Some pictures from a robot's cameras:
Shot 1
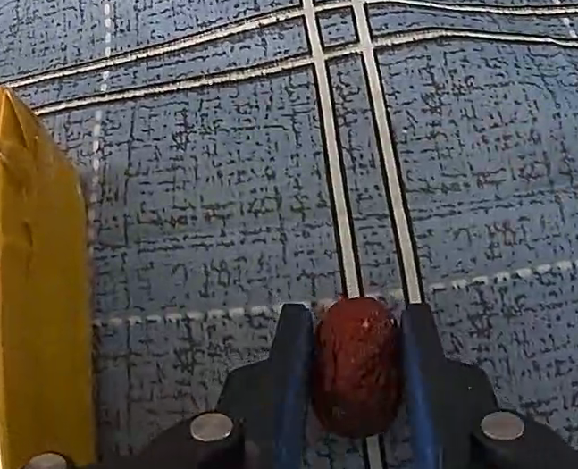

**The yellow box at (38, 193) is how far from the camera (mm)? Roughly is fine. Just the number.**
121

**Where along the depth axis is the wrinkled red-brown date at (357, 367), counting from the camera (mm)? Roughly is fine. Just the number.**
110

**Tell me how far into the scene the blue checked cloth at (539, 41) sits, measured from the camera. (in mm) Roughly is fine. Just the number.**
146

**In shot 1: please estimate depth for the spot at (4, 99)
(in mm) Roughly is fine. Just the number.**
117

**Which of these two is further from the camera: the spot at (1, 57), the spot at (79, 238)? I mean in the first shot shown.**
spot at (1, 57)

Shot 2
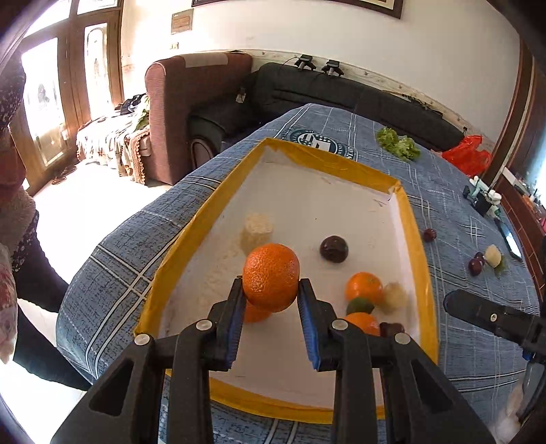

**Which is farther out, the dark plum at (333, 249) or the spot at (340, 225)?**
spot at (340, 225)

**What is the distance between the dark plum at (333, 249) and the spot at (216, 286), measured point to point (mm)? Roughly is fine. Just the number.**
114

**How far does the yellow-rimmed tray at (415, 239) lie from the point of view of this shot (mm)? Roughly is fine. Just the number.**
204

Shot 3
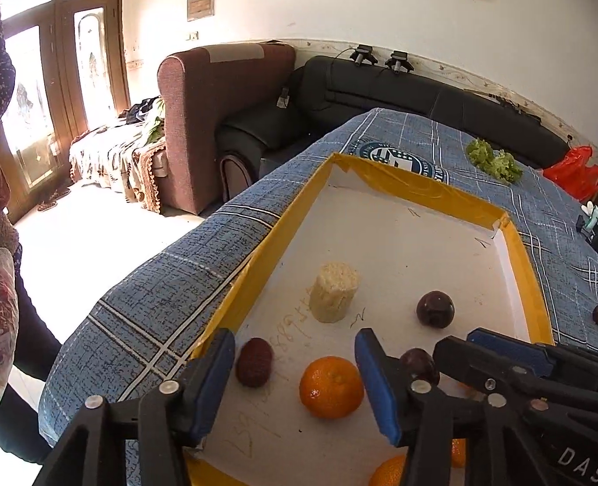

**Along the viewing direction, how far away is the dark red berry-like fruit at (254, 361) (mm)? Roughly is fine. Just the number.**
138

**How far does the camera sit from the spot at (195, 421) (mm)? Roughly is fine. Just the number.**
61

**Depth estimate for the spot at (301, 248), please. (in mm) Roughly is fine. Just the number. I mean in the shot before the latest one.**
215

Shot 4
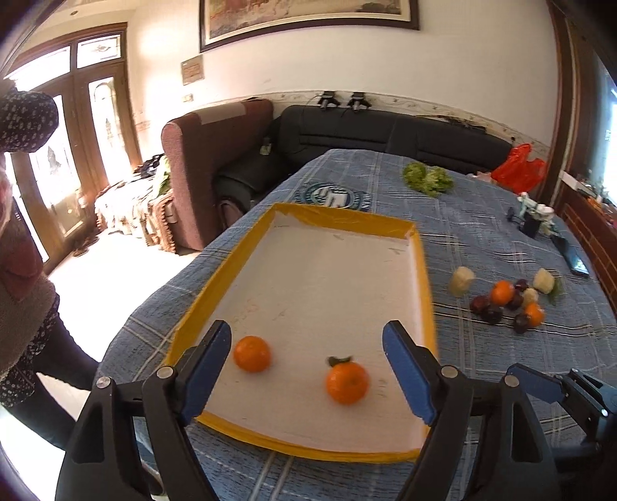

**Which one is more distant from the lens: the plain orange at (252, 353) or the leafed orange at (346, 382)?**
plain orange

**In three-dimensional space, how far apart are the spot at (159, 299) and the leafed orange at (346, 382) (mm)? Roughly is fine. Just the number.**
238

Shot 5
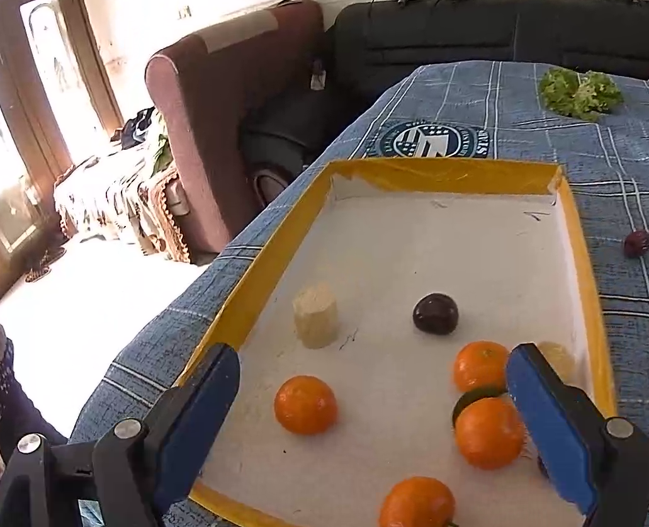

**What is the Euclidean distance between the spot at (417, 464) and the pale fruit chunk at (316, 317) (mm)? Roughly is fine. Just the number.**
108

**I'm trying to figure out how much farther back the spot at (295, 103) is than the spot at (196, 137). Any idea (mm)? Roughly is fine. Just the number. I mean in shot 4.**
523

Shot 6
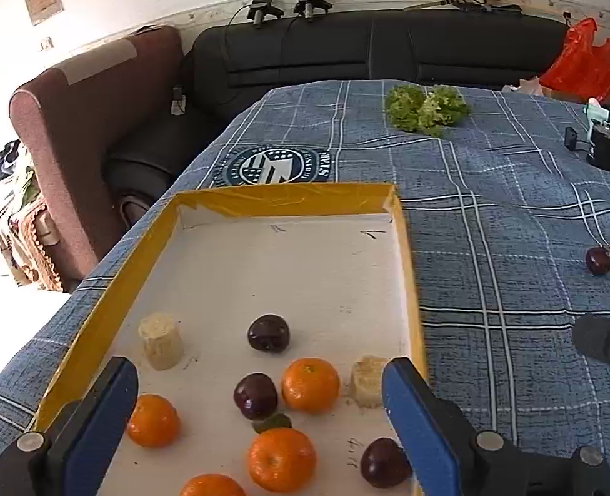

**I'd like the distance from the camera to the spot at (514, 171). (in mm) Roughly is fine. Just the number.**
407

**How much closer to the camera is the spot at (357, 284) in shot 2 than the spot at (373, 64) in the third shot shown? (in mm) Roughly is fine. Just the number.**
1177

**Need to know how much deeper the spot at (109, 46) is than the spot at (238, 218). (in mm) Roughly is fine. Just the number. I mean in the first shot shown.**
28

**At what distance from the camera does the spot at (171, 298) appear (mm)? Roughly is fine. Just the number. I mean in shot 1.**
138

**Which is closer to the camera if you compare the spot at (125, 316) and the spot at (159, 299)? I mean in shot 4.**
spot at (159, 299)

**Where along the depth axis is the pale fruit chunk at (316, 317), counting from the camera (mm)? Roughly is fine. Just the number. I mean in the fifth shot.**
242

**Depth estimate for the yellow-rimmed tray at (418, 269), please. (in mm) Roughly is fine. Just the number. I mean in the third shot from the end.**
273

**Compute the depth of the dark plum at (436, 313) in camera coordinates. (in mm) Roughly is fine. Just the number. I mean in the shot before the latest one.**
231

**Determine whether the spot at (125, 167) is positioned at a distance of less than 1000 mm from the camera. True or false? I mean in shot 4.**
false

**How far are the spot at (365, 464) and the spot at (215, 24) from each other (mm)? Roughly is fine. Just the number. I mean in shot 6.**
1956

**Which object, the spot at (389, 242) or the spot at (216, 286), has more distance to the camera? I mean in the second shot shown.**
spot at (389, 242)

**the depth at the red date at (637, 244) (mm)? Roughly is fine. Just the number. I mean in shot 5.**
231

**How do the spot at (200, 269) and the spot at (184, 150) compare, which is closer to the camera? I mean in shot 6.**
spot at (200, 269)

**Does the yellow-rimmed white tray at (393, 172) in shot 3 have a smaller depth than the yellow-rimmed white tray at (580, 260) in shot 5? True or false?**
false

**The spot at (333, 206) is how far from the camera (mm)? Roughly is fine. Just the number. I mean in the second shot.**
269

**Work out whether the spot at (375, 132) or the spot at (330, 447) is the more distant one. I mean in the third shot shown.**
spot at (375, 132)

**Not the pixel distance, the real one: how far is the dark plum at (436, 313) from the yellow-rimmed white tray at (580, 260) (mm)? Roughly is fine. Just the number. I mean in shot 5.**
106

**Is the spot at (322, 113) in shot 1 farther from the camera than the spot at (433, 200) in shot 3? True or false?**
false

